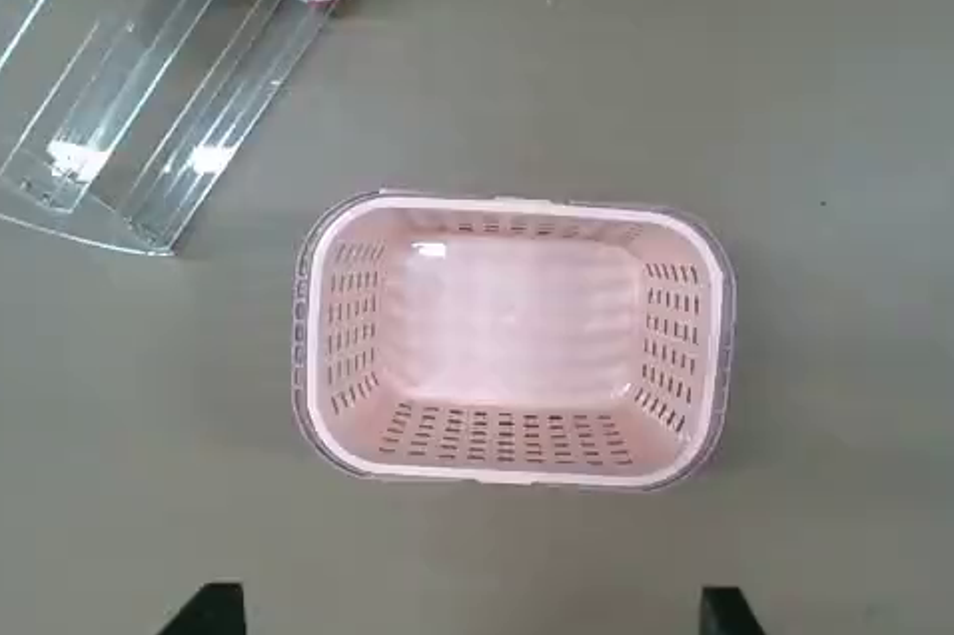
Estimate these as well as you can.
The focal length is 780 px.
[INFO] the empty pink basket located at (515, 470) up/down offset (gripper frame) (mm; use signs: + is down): 88
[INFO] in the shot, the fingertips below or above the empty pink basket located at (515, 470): below
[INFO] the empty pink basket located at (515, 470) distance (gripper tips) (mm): 400
